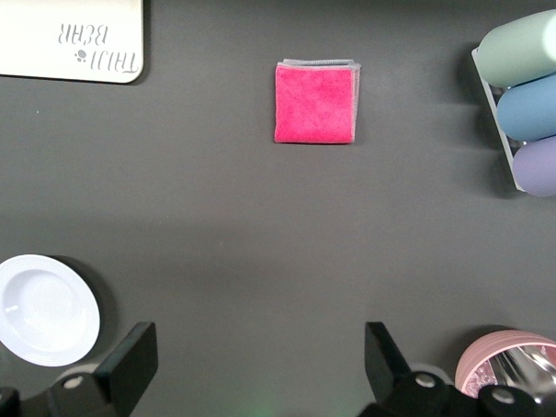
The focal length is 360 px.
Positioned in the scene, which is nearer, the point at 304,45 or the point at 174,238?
the point at 304,45

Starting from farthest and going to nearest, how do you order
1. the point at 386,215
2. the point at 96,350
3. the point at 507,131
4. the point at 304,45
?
the point at 96,350 > the point at 386,215 > the point at 304,45 > the point at 507,131

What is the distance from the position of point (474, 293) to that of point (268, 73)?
1.591 ft

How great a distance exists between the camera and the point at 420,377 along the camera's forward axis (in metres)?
0.11

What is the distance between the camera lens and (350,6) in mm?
512

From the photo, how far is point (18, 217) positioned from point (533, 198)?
0.88 m

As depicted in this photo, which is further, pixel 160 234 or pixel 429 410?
pixel 160 234

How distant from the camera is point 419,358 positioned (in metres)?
0.61

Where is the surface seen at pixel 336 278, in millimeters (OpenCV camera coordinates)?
(99, 119, 602)

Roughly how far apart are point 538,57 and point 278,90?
1.048 feet

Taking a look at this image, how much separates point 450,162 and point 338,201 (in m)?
0.18

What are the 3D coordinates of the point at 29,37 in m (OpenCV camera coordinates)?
(-0.401, -0.277, 0.570)

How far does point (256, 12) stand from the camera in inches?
20.77

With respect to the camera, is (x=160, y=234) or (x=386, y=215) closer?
(x=386, y=215)

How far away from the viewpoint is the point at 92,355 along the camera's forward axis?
2.273 feet

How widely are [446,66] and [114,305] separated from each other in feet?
2.27

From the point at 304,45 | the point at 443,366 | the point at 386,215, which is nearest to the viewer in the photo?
the point at 304,45

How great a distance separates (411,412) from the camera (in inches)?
3.60

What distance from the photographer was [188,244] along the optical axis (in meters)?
0.62

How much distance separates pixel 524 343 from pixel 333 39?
51.1 cm

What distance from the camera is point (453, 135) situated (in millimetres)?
533

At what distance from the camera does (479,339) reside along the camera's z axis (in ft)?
1.83

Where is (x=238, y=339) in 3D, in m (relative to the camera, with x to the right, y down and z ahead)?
(-0.072, 0.239, 0.647)
